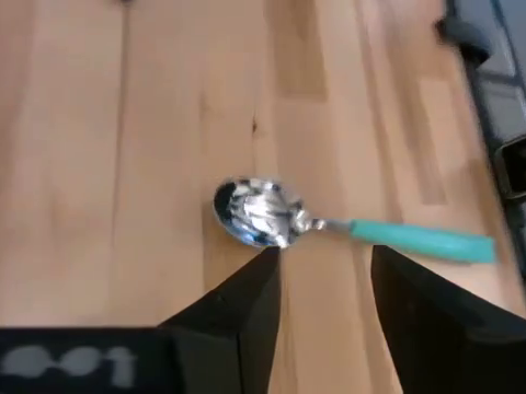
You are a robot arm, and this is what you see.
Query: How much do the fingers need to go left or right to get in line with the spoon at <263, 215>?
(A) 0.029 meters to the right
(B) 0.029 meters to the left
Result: (B)
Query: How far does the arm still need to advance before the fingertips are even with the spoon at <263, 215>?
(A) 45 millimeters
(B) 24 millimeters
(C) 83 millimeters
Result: (C)
